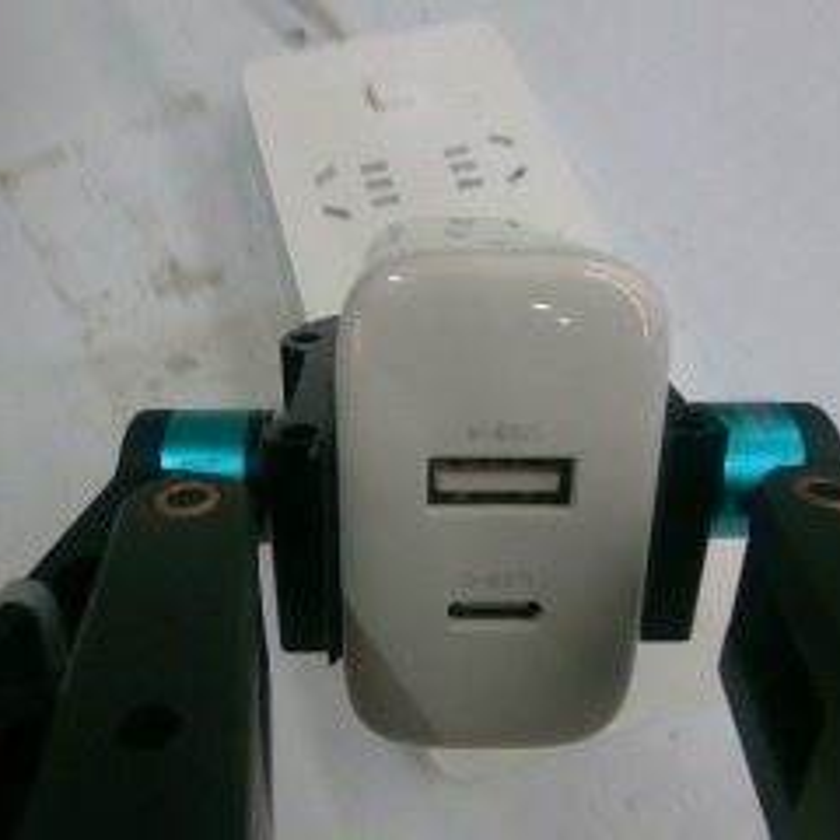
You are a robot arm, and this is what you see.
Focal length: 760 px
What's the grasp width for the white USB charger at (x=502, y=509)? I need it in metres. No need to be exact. 0.03 m
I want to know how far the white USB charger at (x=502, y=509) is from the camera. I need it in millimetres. 84 mm
